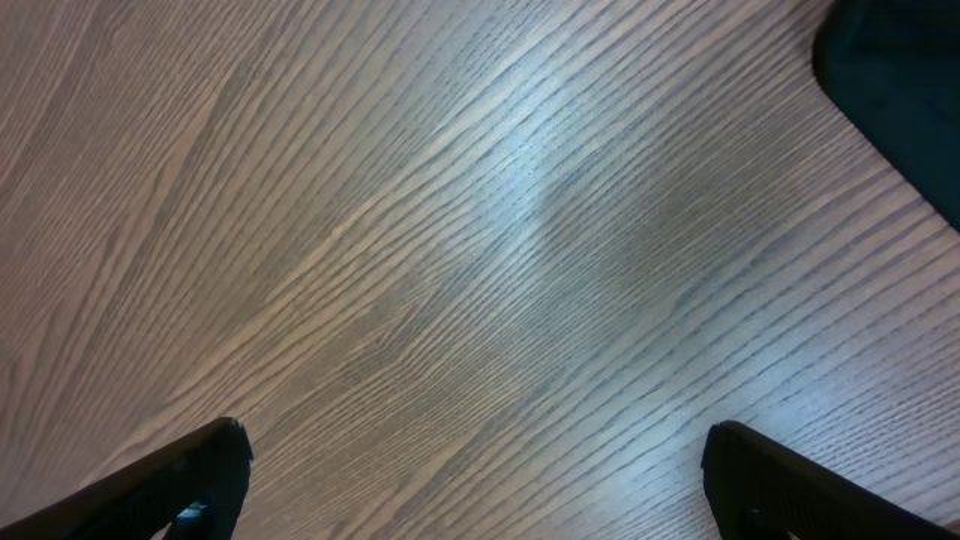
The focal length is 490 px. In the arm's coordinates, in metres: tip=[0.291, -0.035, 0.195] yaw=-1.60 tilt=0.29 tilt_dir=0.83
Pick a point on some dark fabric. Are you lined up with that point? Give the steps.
Dark fabric: pixel (888, 39)
Where the gripper would land: (553, 247)
Error right in the image ≈ 0.144 m
Error up in the image ≈ 0.104 m
Image right, in the arm's axes = (cos(yaw), sin(yaw)) = (cos(-1.60), sin(-1.60)) = (-0.029, -1.000)
Image up, in the arm's axes = (-sin(yaw), cos(yaw)) = (1.000, -0.029)
Move = error right · image right + error up · image up = 0.144 · (-0.029, -1.000) + 0.104 · (1.000, -0.029) = (0.100, -0.147) m
Target = tip + move = (0.291, -0.035) + (0.100, -0.147) = (0.391, -0.182) m
Length of the move = √(0.100² + (-0.147)²) = 0.178 m
Lined up (within 0.02 m)? 0.178 ≥ 0.02, so no
